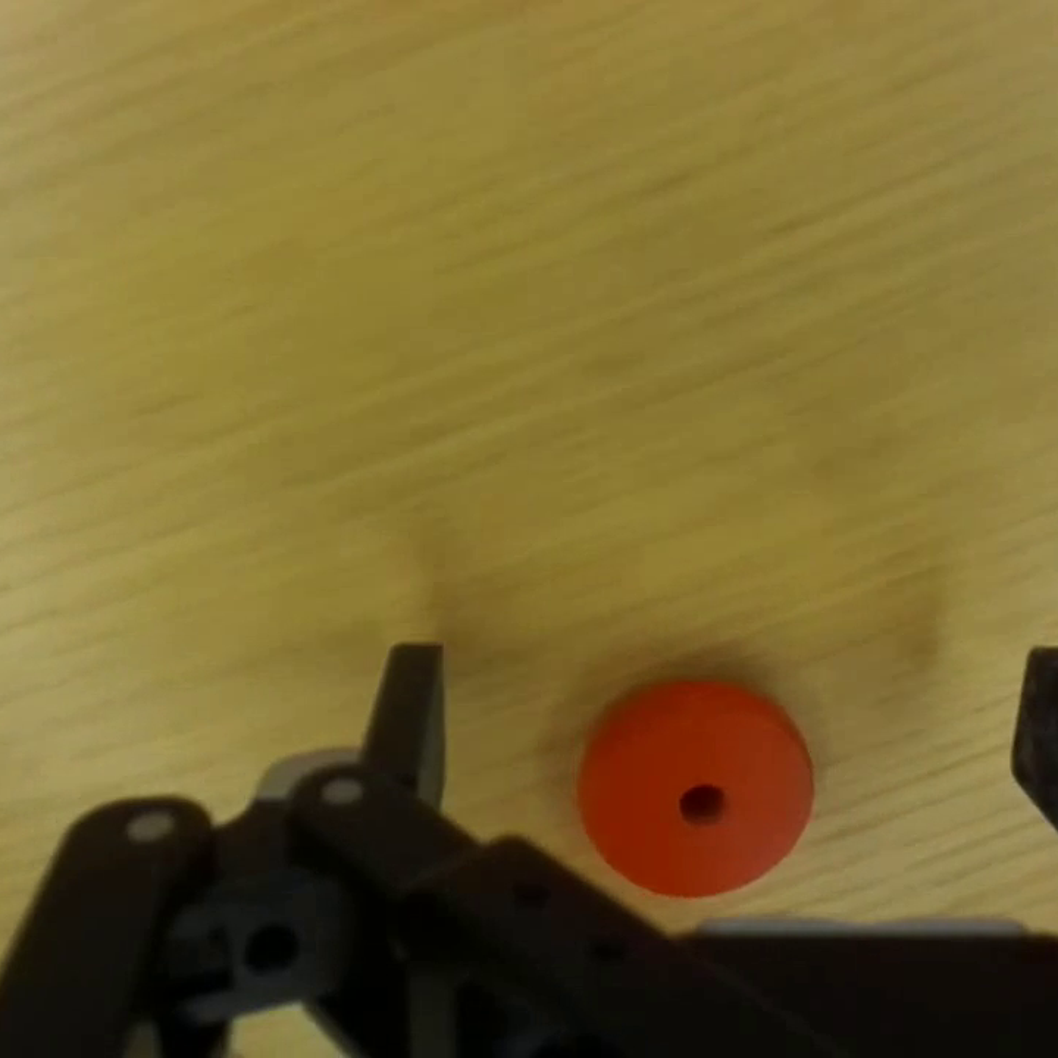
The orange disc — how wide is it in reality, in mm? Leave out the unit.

37

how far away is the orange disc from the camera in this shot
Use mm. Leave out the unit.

170

